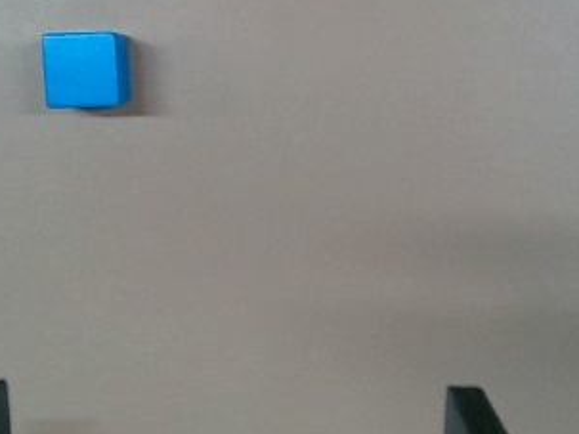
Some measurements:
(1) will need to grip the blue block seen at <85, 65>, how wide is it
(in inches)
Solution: Around 2.2 in.
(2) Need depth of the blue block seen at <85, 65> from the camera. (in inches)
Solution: Around 19.2 in.
